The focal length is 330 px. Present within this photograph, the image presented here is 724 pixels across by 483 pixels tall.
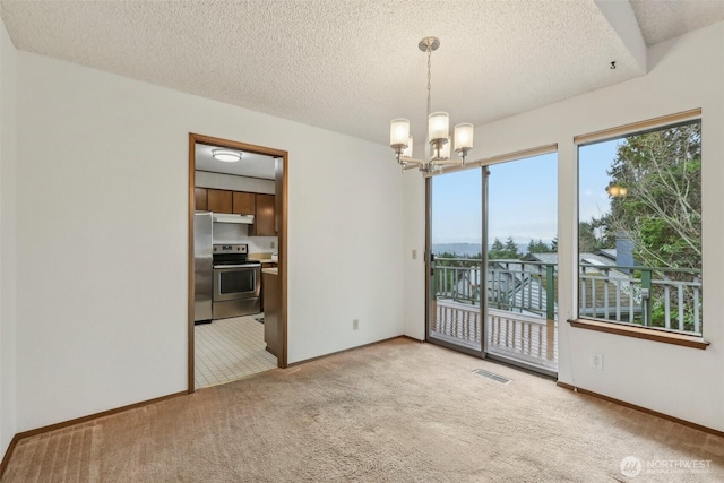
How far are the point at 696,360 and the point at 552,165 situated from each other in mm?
1826

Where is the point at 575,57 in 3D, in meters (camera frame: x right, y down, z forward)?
(1.45, -1.26, 2.21)

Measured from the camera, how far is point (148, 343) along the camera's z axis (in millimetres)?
2531

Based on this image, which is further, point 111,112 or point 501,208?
point 501,208

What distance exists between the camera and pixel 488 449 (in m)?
1.97

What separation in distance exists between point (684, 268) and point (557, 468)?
178 cm

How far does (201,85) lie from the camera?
2.59m

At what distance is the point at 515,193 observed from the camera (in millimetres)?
3486

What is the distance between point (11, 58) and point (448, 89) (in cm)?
295

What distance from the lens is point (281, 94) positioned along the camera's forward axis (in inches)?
108

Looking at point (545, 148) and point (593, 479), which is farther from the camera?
point (545, 148)

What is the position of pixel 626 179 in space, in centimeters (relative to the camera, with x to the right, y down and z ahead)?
(217, -51, 267)

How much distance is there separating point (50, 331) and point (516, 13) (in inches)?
138

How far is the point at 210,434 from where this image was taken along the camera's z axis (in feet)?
7.01

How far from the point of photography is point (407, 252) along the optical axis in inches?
170

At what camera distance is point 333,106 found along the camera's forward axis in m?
3.01

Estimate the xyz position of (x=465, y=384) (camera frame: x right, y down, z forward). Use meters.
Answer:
(0.92, 1.27, 2.89)

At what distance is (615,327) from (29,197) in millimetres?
4294

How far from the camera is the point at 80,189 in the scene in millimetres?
2279

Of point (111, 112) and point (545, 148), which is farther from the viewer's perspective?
point (545, 148)

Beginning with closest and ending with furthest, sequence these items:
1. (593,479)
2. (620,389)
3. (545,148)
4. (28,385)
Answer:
(593,479) < (28,385) < (620,389) < (545,148)

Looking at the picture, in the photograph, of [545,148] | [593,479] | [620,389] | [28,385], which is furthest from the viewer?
[545,148]

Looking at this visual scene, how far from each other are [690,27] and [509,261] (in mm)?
2564
